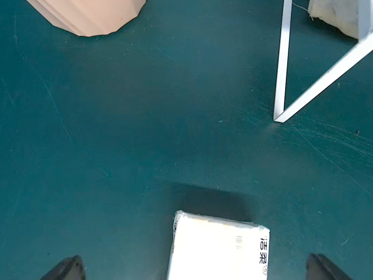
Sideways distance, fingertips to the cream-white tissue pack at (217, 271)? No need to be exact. Right: 2cm.
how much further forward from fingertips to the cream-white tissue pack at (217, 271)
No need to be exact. 7cm.
